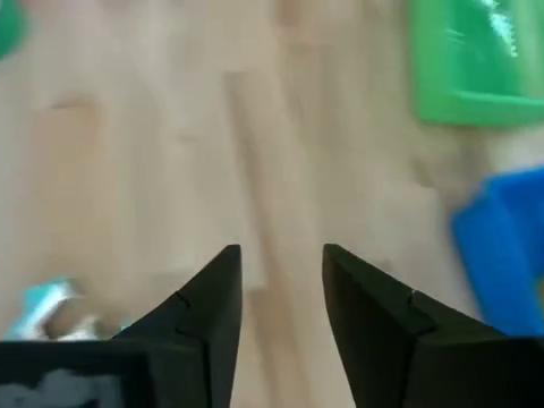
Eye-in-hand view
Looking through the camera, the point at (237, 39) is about 0.273m away.
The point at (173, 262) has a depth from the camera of 0.227m.
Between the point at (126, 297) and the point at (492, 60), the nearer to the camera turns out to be the point at (126, 297).
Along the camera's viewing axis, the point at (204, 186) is 0.242m out.
